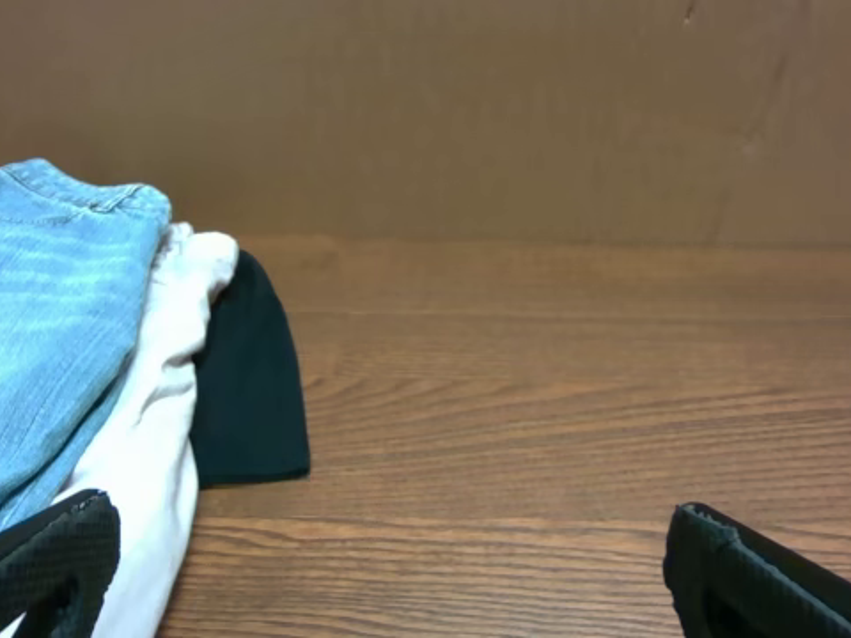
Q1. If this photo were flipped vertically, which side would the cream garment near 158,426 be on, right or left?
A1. left

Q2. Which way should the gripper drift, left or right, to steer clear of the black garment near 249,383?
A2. right

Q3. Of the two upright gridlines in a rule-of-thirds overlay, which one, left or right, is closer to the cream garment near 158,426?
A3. left

